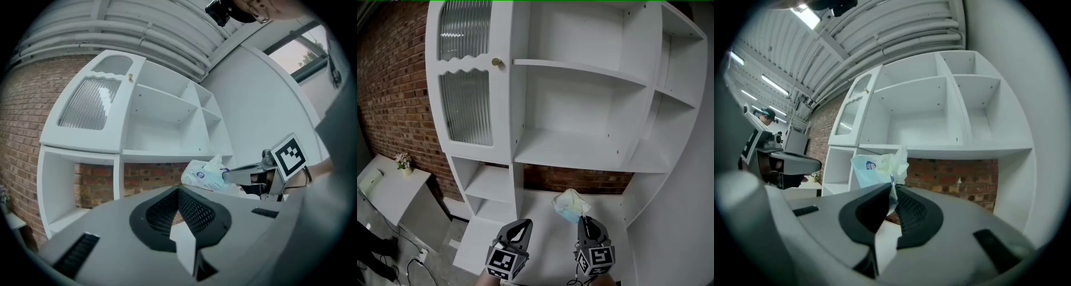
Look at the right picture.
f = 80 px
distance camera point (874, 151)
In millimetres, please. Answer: 423
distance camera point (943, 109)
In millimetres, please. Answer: 478
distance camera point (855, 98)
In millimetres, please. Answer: 483
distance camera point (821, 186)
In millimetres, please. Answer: 867
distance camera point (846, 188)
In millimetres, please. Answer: 445
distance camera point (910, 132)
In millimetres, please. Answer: 541
